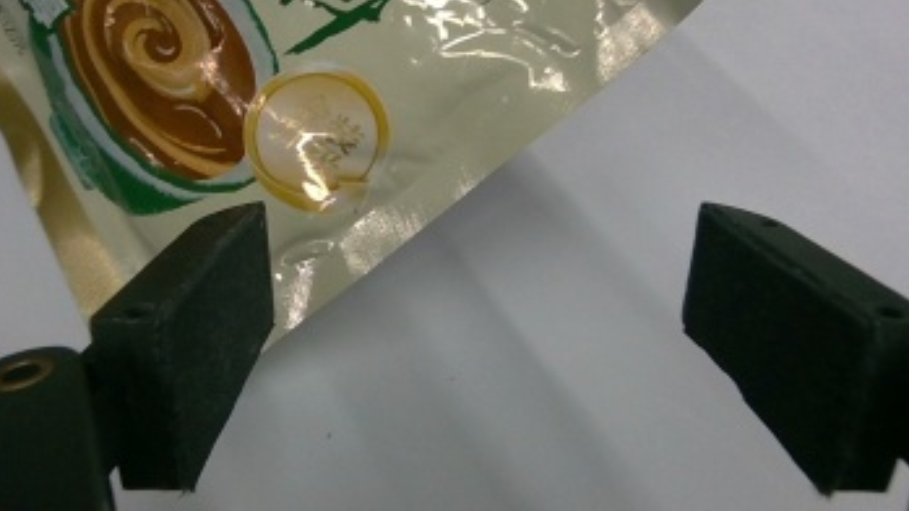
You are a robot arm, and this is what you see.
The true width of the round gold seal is 0.031 metres.
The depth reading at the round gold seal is 0.124 metres.
